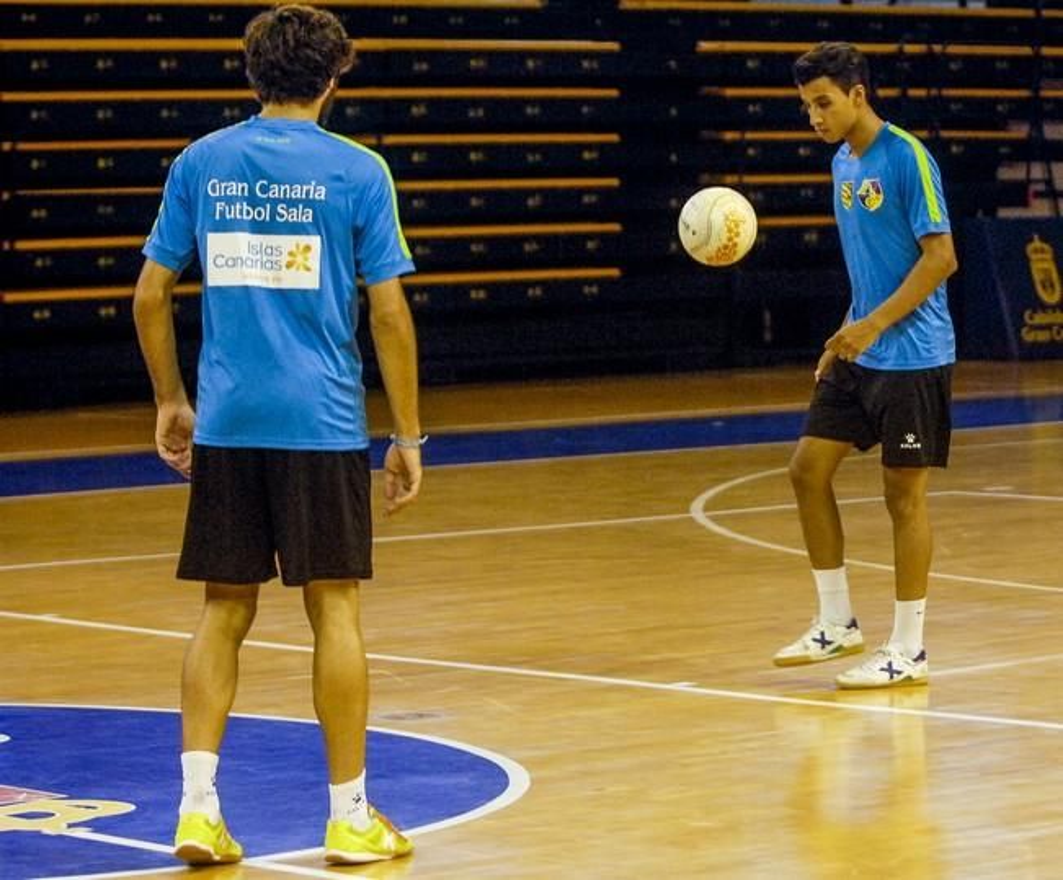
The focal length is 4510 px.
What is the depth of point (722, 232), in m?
16.625
